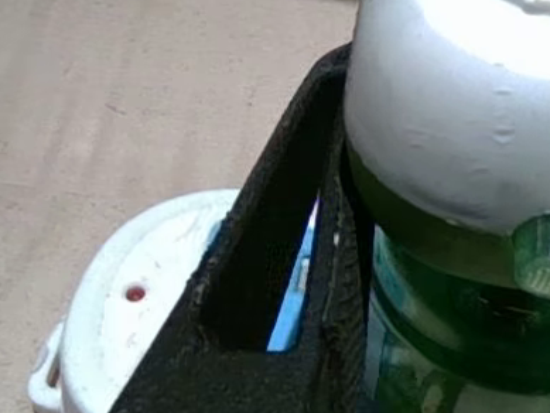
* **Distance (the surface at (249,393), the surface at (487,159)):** 26 millimeters
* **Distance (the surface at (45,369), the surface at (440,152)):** 113 millimeters
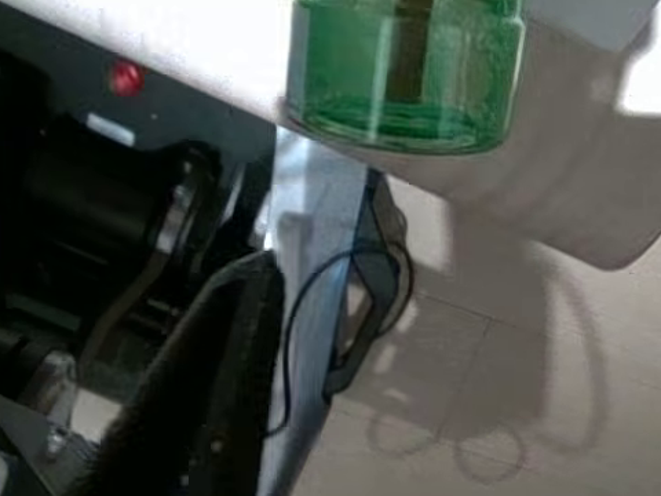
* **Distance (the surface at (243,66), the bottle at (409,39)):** 104 millimeters
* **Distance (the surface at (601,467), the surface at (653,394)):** 140 millimeters
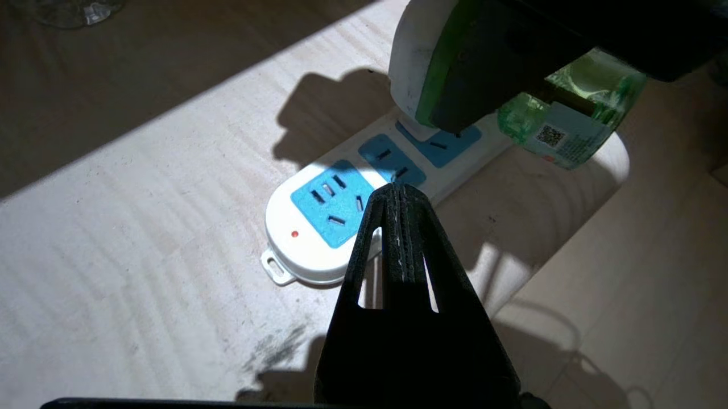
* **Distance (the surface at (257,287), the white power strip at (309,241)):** 40 millimeters
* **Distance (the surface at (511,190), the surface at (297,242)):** 137 millimeters
